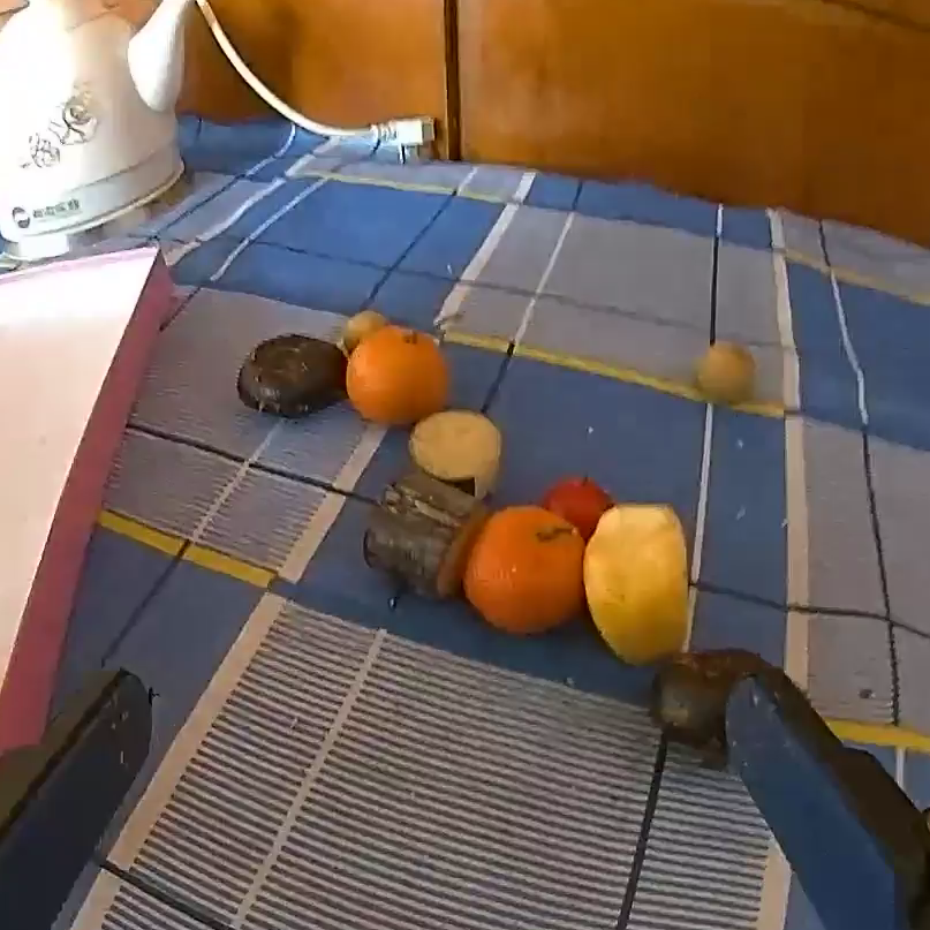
Suppose a laser rangefinder on the camera measures both. Which reflection returns later, the white kettle or the small red fruit near column 577, row 505?
A: the small red fruit B: the white kettle
Answer: B: the white kettle
An arm moving in from the image's left side grabs the first object it reaches horizontally. Which is it, the white kettle or the dark round fruit near column 290, row 375?
A: the white kettle B: the dark round fruit
Answer: A: the white kettle
From the camera's angle, does the small red fruit near column 577, row 505 head right if it's pushed at the small tan fruit near column 725, row 369?
A: no B: yes
Answer: B: yes
If the image were displayed upside down on a monitor, which of the white kettle or the small tan fruit near column 725, row 369 would a viewer see further up the screen?
A: the white kettle B: the small tan fruit
Answer: B: the small tan fruit
Would the white kettle take up less of the picture if it were relocated to the small red fruit near column 577, row 505's position?
A: yes B: no
Answer: B: no
If the robot collected items in top-down order as shown in the photo, which of the small red fruit near column 577, row 505 or the white kettle would be collected later?
A: the small red fruit B: the white kettle
Answer: A: the small red fruit
